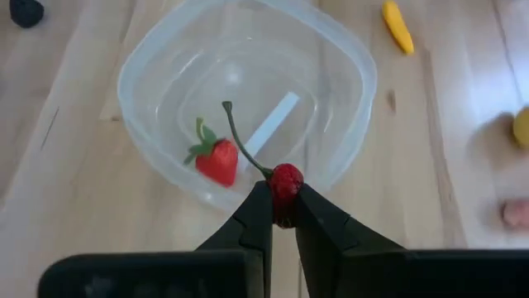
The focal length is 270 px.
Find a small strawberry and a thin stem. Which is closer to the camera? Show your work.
Small strawberry: at (216, 153), depth ≈ 19.0 cm
Thin stem: at (226, 103), depth ≈ 23.5 cm
Depths: 19.0 < 23.5
Closer to the camera: small strawberry
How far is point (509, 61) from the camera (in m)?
0.291
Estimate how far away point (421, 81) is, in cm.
27.0
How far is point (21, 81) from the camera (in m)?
0.228
